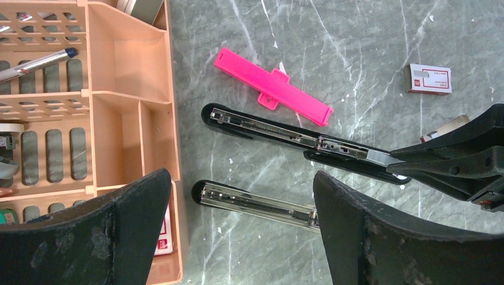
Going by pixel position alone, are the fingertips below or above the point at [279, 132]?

below

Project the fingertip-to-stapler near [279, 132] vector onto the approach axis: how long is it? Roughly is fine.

5 inches

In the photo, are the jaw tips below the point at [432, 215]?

no

